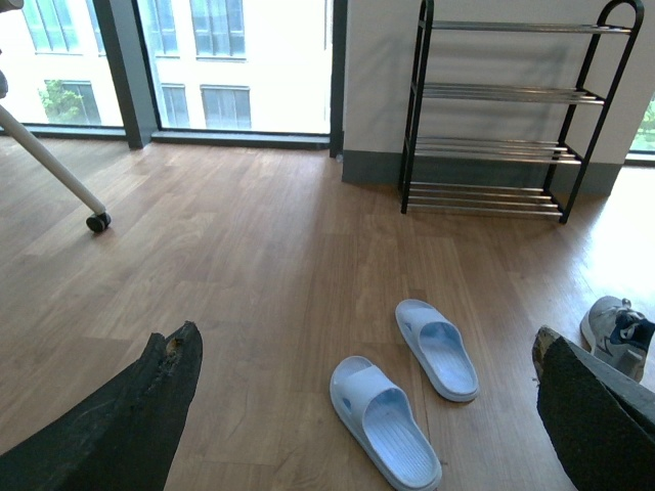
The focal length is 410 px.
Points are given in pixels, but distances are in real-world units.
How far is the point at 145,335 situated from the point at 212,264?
0.854 feet

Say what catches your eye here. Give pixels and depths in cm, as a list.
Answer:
- caster wheel (96, 221): 116.0 cm

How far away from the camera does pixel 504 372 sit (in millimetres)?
733

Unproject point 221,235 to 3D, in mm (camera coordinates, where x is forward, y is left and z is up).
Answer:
(1132, 292, 42)

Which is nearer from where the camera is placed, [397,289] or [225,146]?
[397,289]

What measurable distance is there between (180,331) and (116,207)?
1.383m

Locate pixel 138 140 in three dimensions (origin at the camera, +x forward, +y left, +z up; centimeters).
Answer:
(181.4, 84.1, 49.3)

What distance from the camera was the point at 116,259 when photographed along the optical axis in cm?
103.7

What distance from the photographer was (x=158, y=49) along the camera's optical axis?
1.832 m

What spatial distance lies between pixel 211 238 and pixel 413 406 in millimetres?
706

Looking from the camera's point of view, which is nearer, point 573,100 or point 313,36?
point 573,100

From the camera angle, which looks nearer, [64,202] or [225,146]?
[64,202]

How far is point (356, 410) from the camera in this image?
23.66 inches

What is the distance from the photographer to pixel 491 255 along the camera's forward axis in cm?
102.4

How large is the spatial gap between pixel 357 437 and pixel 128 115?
1.708 m

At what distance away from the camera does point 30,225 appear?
1.200 meters

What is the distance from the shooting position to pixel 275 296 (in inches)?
35.45

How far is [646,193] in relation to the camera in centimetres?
131.2
